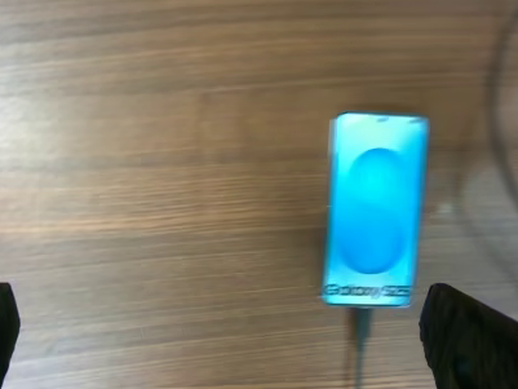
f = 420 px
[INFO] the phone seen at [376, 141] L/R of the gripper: right
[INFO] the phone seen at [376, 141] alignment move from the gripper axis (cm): 11.1 to the right, 5.1 down
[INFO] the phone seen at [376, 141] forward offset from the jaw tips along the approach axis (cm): 20.8
